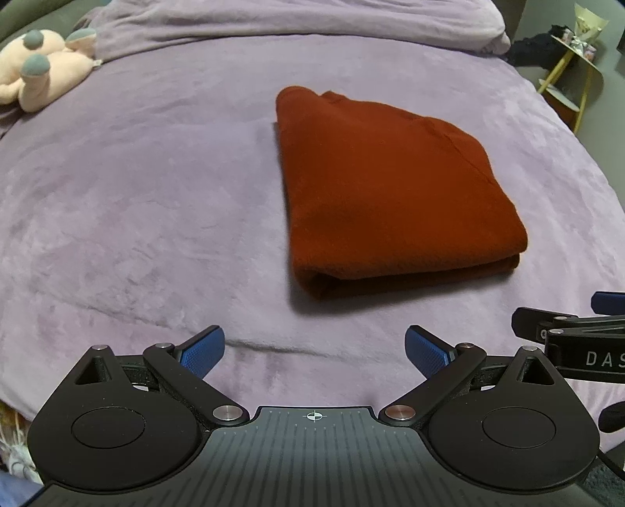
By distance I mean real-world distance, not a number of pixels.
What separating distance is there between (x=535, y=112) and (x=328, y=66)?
0.490m

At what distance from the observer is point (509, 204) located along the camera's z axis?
0.723ft

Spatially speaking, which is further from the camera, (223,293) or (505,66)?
(505,66)

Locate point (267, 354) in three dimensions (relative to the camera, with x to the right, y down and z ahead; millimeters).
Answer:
(-32, 67, 198)

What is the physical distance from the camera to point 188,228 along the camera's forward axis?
0.255 metres

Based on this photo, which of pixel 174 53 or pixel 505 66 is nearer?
pixel 174 53

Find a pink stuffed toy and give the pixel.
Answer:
(34, 73)

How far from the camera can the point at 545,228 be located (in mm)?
278

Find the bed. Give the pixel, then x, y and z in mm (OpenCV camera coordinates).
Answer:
[136,218], at (-180, -43, 259)

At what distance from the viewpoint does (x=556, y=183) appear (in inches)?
12.98

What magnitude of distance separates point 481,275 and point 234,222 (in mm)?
234

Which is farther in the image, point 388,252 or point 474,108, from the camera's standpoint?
point 474,108

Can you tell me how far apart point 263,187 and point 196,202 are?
0.231 ft

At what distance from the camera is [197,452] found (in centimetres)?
4.9

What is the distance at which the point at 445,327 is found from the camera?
0.213m

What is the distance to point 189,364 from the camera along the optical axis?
9.5 centimetres

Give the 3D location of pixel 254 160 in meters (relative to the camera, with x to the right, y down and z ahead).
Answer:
(-0.064, -0.111, 0.307)

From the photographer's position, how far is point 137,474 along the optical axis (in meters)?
0.037

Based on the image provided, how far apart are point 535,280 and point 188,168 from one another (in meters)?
0.401
